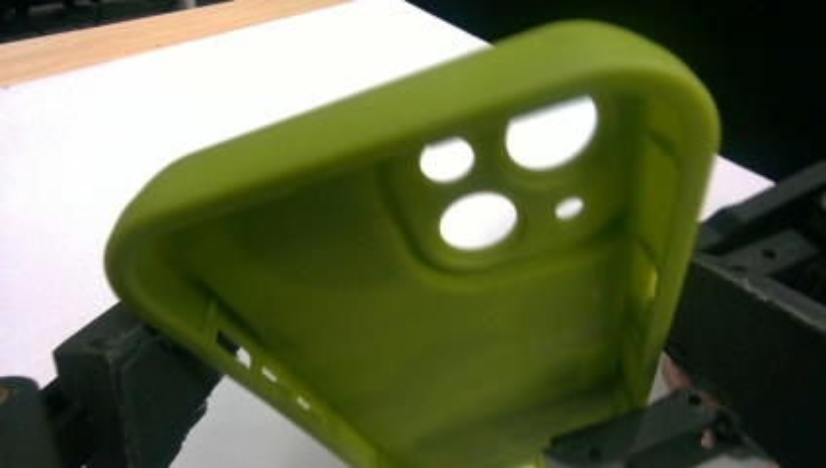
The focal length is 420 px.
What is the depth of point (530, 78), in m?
0.05
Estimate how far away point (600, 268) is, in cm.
7.7
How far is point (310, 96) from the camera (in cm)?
33.1
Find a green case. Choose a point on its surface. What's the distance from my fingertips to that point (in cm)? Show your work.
Where the fingertips would meet: at (449, 262), depth ~ 11.4 cm
Green case: at (439, 350), depth ~ 8.8 cm
Forward = object depth - fingertip depth = 8.8 - 11.4 = -2.6 cm
Right of the fingertips ~ -0.4 cm
Down from the fingertips ~ 1.6 cm
Distance = sqrt(forward**2 + right**2 + down**2) = sqrt((-2.6)**2 + (-0.4)**2 + 1.6**2) = 3.1 cm
